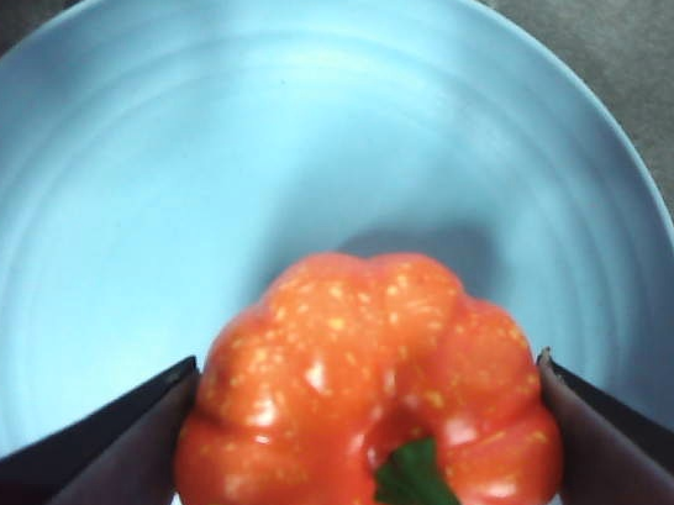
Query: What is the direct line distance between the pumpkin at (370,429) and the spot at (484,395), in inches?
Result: 0.9
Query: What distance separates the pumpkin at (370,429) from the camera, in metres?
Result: 0.097
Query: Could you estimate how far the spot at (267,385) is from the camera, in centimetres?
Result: 9.7
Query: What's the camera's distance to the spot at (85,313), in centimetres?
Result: 16.2
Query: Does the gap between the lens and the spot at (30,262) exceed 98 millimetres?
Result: yes
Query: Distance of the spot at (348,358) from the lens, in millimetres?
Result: 99
